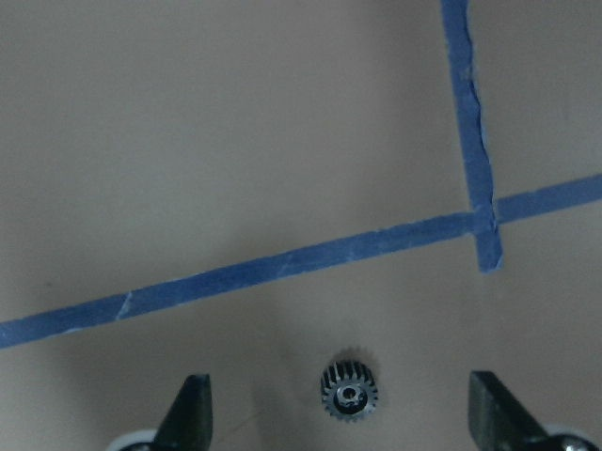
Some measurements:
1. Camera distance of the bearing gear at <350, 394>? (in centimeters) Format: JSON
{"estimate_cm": 17.5}
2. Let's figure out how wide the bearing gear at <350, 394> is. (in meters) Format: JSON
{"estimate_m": 0.022}
